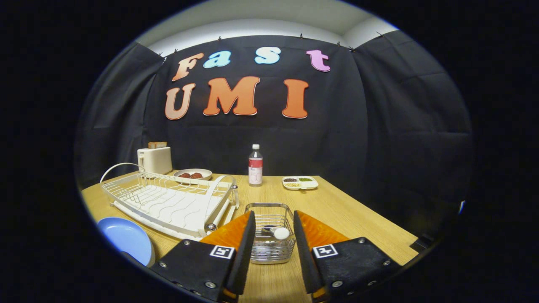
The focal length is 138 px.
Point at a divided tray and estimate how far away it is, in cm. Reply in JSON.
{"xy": [300, 182], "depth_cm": 55.4}
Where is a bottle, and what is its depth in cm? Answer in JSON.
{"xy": [255, 165], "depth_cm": 53.8}
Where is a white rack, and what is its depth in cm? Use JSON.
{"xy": [168, 202], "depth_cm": 29.9}
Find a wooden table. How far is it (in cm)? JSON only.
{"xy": [345, 214], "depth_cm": 31.5}
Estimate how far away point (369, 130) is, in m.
0.698
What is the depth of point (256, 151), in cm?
55.5
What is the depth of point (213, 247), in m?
0.066
